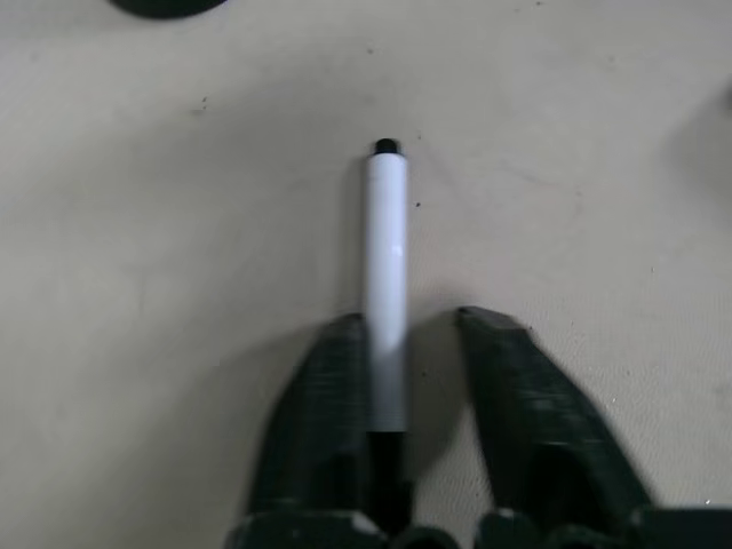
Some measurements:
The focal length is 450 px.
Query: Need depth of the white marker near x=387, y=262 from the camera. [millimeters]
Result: 106 mm
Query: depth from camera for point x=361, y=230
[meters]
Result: 0.112 m
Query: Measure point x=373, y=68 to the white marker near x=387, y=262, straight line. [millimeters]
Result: 59 mm
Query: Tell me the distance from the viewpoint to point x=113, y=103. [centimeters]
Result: 12.8 cm
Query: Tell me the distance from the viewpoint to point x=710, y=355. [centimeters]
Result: 10.3 cm
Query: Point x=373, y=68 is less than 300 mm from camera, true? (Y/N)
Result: Y
